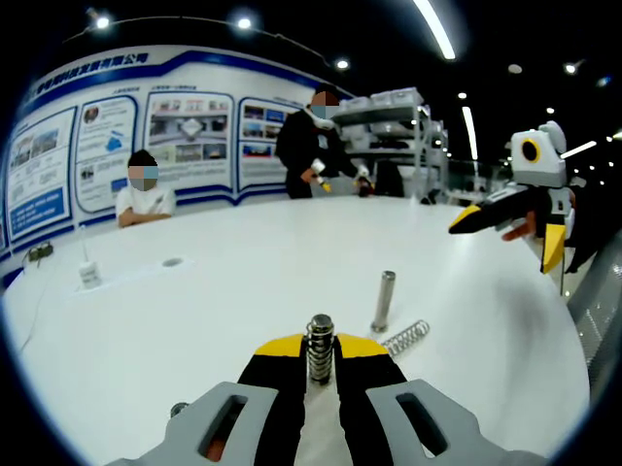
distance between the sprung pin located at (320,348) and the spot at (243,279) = 0.19 m
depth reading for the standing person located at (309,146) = 1.23 m
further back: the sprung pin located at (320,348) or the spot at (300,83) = The spot at (300,83)
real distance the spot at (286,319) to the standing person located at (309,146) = 1.23 m
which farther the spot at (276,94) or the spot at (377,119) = The spot at (377,119)
